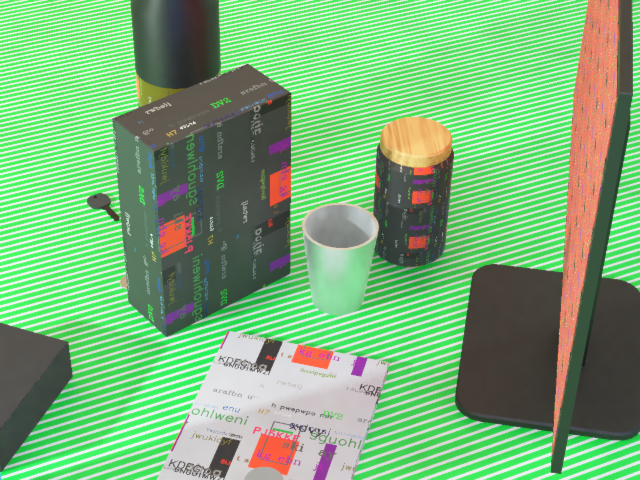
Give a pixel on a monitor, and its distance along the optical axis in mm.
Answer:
(530, 297), 1360 mm

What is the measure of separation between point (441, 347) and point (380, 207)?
159 millimetres

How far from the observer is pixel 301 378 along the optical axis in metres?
1.263

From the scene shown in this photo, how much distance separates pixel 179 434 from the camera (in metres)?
1.205

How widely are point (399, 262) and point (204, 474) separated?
0.341 meters

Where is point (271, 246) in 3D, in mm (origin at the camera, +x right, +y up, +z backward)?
(-48, -6, -1353)

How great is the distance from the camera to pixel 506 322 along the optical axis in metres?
1.330

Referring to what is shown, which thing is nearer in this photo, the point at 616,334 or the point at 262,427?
the point at 262,427

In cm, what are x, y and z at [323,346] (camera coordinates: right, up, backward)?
(0.3, -10.2, -131.3)

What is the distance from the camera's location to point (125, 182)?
1.252 m

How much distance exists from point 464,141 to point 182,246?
17.86 inches

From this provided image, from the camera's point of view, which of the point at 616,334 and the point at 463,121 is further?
the point at 463,121

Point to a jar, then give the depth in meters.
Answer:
(412, 191), 1.341 meters

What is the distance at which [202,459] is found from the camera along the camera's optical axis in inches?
46.57

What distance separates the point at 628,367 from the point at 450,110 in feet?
1.543

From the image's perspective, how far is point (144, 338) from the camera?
131.7cm

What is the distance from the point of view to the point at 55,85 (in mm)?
1669

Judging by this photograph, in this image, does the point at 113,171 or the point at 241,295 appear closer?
the point at 241,295

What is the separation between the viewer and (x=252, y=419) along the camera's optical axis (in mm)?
1221
